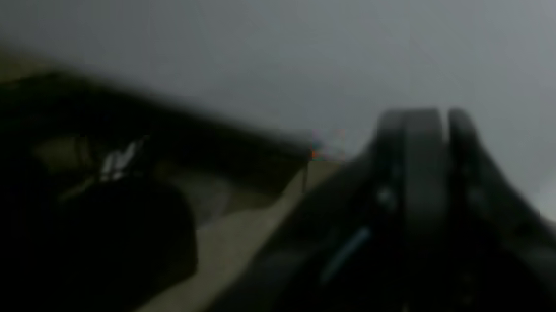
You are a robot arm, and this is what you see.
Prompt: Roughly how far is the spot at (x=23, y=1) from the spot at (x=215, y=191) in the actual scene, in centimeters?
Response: 77.7 cm

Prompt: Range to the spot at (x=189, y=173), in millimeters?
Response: 963 mm

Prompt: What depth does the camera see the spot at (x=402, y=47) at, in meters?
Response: 0.174 m

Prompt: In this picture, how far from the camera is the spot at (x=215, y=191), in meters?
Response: 0.967 m

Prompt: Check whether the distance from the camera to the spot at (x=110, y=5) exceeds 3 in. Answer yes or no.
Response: yes

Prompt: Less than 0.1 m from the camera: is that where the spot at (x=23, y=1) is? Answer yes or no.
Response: no

